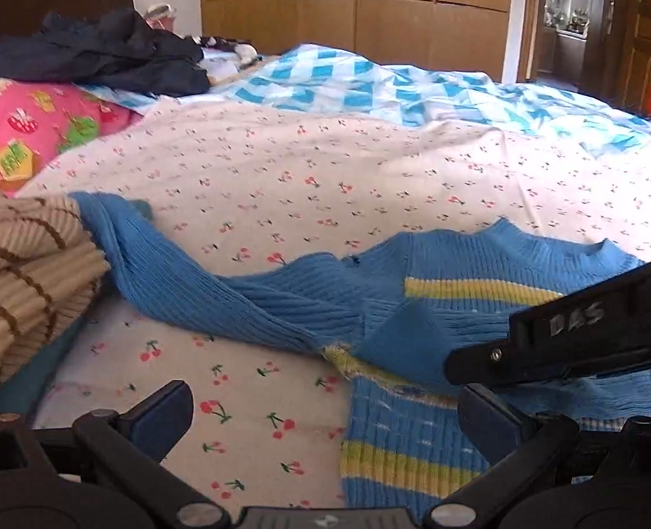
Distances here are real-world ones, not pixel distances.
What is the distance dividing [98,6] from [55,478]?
137.7 centimetres

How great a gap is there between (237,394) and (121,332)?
99mm

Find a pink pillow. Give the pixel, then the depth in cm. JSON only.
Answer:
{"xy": [9, 139], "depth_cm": 42.8}

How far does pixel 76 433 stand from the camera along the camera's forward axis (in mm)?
77

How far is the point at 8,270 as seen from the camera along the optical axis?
189mm

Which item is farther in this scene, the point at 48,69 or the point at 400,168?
the point at 48,69

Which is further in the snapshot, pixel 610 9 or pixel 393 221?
pixel 610 9

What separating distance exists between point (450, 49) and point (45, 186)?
2172 millimetres

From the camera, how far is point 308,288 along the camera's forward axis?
0.292 metres

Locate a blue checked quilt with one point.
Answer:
(380, 81)

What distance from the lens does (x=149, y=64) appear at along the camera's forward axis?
2.368ft

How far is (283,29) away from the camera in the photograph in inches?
81.49

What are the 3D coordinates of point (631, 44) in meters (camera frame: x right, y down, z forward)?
(2.126, -1.568, 2.155)

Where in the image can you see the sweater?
[444,325]

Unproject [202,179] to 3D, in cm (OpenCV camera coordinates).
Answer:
(-13.0, -9.1, 44.1)

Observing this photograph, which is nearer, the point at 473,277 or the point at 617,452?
the point at 617,452

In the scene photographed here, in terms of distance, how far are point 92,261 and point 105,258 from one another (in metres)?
0.030

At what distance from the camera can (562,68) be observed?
3.972 m

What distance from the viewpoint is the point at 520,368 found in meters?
0.141

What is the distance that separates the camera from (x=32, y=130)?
1.523ft
